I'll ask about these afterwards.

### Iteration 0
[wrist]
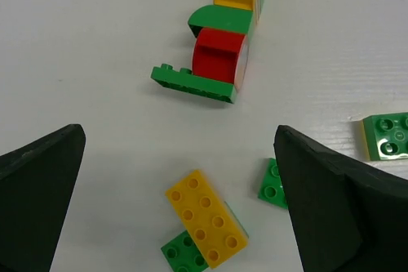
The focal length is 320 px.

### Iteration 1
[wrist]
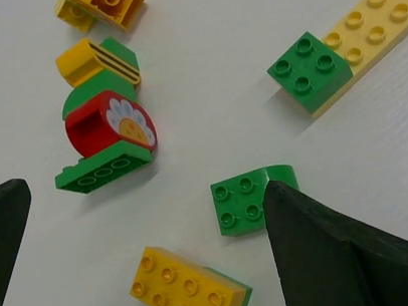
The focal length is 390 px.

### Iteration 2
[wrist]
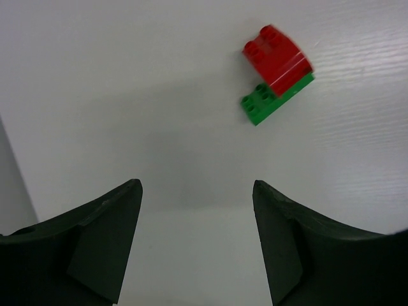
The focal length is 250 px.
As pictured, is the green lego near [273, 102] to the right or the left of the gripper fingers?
Right
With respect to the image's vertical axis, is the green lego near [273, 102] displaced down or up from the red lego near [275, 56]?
Down
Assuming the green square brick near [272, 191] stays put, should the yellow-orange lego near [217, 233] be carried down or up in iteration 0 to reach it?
Up
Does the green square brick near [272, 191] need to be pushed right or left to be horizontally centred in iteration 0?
Left
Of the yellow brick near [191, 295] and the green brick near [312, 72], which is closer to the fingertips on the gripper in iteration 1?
The yellow brick
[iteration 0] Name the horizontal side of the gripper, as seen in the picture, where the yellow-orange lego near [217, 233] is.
Right
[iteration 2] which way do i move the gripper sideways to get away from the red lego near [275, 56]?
Left
